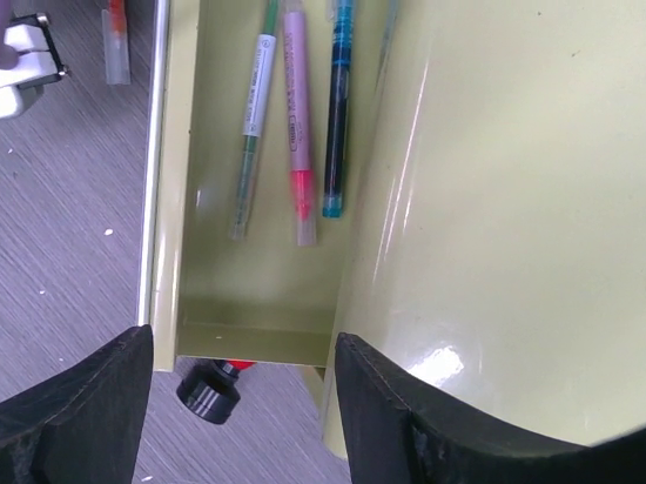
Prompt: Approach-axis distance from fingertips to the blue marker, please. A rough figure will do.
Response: Around 16 cm.

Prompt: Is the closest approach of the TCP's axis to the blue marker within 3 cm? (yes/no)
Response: No.

